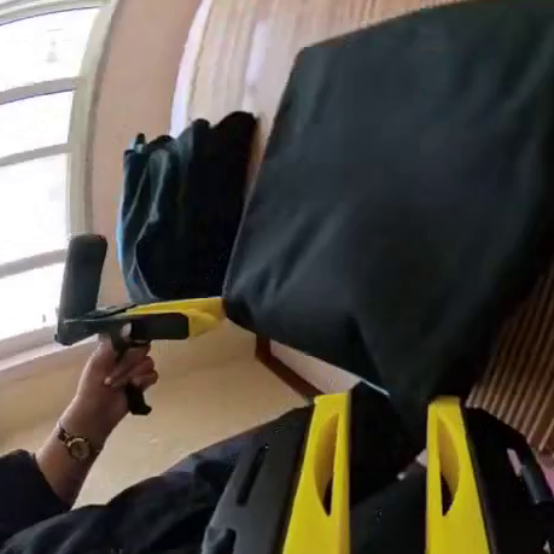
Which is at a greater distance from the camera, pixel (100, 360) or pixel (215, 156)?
Probably pixel (215, 156).
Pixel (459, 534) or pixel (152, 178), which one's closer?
pixel (459, 534)
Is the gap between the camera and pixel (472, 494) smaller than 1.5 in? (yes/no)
no
